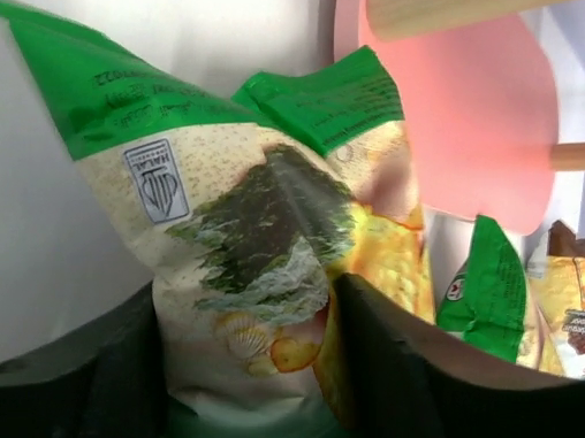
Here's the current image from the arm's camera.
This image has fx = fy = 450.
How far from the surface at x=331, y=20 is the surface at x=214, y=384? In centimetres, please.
20.8 centimetres
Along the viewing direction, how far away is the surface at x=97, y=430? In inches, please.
2.8 inches
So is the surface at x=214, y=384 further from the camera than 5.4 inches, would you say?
no
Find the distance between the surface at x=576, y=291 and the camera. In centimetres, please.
51.0 centimetres
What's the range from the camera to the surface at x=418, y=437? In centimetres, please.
7.7 centimetres
